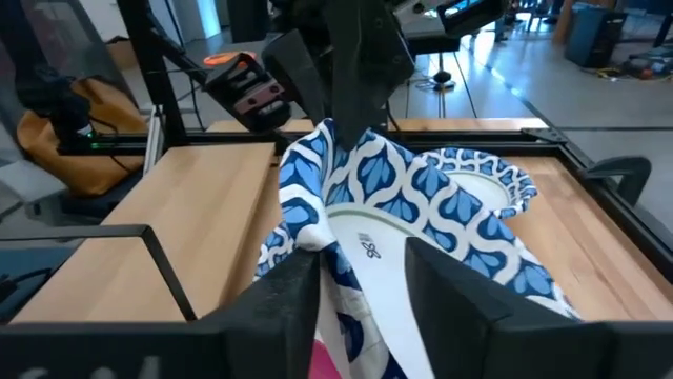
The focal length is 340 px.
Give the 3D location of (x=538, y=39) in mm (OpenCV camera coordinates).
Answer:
(2934, -2167, 4818)

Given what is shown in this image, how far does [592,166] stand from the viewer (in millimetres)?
517

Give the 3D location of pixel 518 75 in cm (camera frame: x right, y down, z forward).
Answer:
(200.5, -125.4, 365.7)

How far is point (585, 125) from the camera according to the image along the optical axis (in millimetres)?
2557

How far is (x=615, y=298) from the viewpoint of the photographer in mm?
357

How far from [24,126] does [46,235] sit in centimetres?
98.1

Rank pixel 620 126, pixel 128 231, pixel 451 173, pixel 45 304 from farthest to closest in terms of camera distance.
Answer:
pixel 620 126
pixel 451 173
pixel 45 304
pixel 128 231

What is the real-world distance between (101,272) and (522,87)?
377.3cm

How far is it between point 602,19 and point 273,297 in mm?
4762

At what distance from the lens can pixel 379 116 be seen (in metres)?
0.18

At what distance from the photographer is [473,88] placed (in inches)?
132.16

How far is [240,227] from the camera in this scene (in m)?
0.43

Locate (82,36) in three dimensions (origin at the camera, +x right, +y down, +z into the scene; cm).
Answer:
(-89.8, -55.5, 120.7)

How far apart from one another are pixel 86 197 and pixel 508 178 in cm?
116.8

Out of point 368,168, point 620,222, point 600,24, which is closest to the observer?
point 368,168

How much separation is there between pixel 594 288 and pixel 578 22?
15.390ft

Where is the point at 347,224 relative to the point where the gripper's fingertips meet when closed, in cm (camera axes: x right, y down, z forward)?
(-0.4, -0.2, 5.9)

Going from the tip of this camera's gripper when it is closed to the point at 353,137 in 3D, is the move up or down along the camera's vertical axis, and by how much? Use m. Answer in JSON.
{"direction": "up", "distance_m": 0.044}

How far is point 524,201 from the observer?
0.44 meters

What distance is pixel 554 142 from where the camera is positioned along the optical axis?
613 millimetres

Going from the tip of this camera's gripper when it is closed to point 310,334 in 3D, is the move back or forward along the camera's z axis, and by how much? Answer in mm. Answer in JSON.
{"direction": "back", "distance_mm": 24}

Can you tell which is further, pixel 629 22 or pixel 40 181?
pixel 629 22

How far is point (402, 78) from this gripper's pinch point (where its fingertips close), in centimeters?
12.2

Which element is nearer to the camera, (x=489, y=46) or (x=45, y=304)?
(x=45, y=304)

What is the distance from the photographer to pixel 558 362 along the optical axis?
0.145 feet

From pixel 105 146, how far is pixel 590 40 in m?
4.62

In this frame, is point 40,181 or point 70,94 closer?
point 70,94
